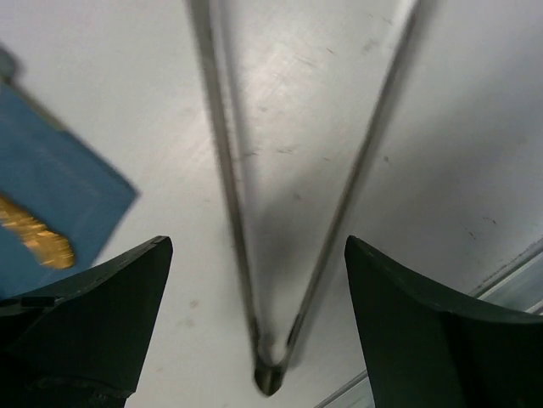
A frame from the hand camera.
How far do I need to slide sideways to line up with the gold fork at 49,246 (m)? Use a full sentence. The side offset from the fingertips to the gold fork at 49,246 works out to 0.147 m left.
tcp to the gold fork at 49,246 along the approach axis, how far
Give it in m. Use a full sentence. The fingertips would draw even with the gold fork at 49,246 after a forward move of 0.040 m.
